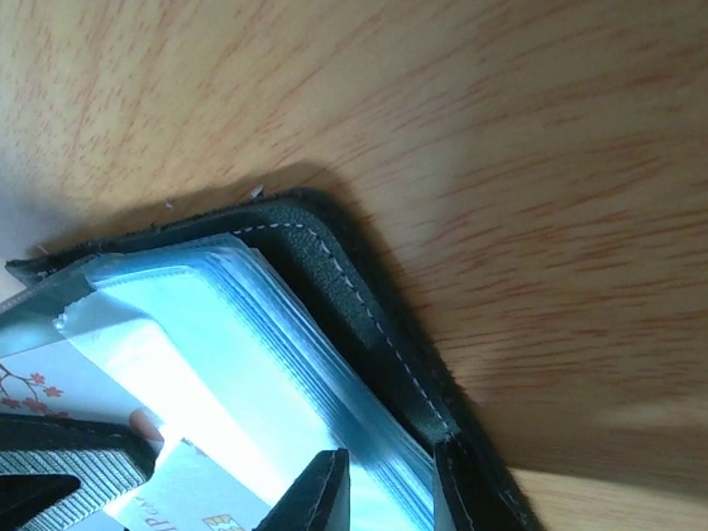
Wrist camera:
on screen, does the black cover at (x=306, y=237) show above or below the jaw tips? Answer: Above.
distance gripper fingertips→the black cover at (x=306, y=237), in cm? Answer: 5.2 centimeters.
